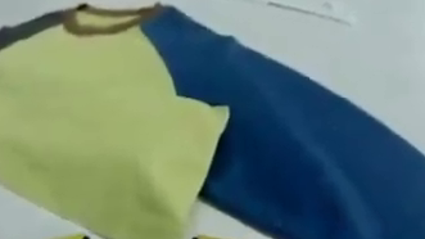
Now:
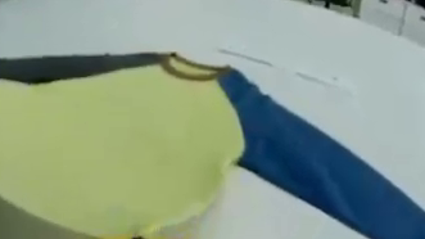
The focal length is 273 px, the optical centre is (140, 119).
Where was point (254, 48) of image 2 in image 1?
out of view
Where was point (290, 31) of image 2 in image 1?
out of view
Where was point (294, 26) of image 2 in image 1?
out of view
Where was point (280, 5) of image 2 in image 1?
out of view
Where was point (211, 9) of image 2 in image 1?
out of view
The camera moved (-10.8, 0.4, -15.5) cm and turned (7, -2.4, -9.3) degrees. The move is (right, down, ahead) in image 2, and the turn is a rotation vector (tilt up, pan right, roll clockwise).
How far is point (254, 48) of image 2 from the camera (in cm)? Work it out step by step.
Match in image 1: out of view, so can't triangulate
Depth by eye ≈ 54.9 cm
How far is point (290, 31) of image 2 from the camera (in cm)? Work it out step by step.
Match in image 1: out of view, so can't triangulate
Depth by eye ≈ 62.0 cm
